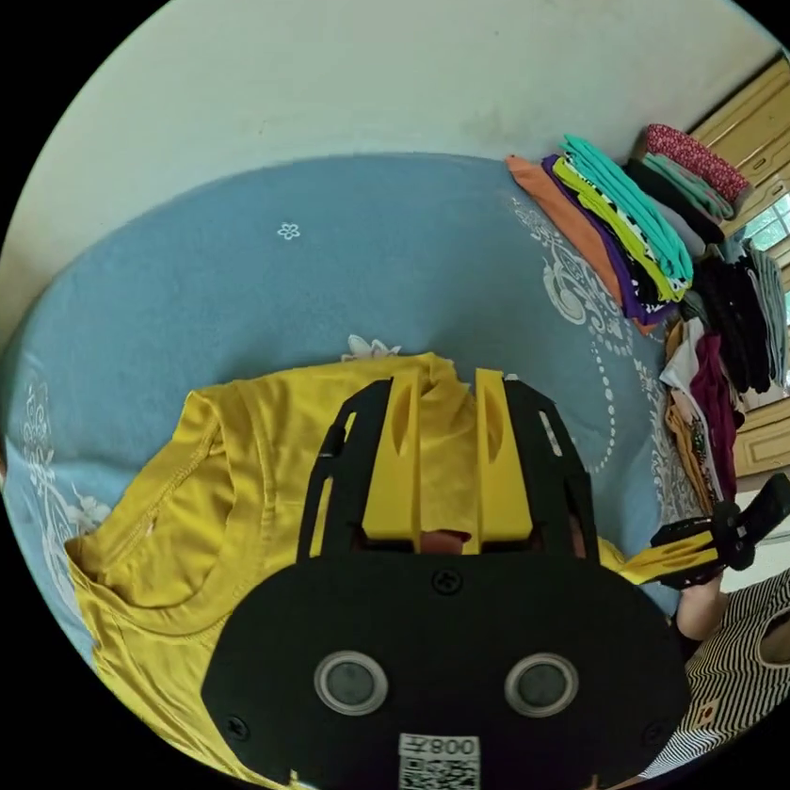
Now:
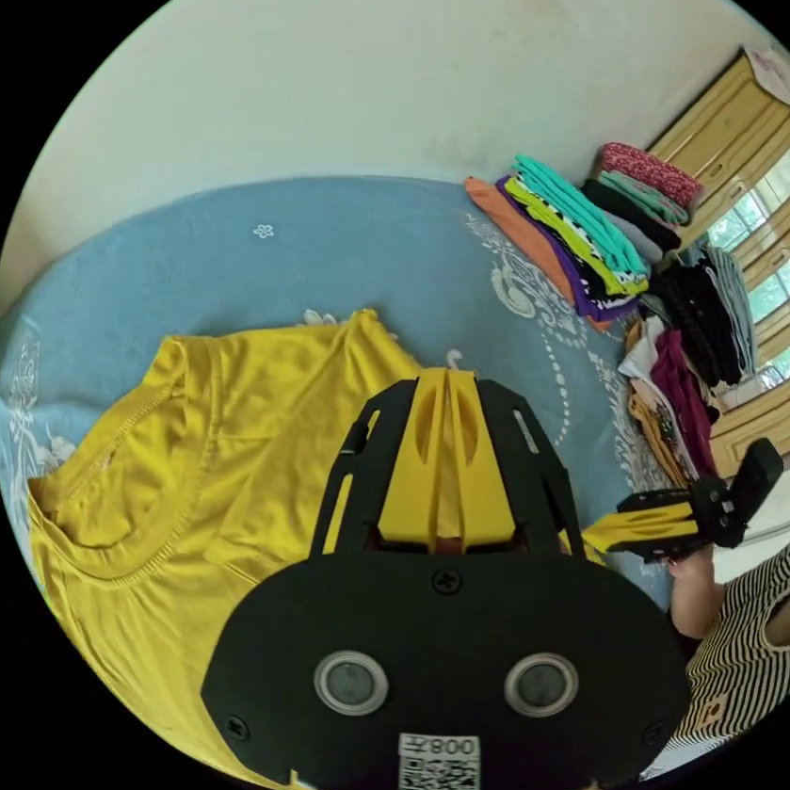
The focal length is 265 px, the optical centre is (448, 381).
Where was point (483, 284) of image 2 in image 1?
[535, 286]
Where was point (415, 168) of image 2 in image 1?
[454, 144]
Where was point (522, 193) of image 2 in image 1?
[572, 178]
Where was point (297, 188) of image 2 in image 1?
[322, 173]
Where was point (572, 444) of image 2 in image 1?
[615, 463]
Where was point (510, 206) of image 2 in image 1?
[559, 192]
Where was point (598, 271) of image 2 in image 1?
[651, 274]
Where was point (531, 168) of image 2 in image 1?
[581, 149]
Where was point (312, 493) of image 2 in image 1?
hidden
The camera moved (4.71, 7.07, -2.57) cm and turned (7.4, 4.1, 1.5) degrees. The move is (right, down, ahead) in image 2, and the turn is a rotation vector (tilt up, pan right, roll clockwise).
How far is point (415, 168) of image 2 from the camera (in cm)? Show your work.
Match in image 1: (454, 144)
Lens distortion: too large to triangulate
Depth ≈ 51.7 cm
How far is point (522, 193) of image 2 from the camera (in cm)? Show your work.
Match in image 1: (572, 178)
Lens distortion: too large to triangulate
Depth ≈ 54.4 cm
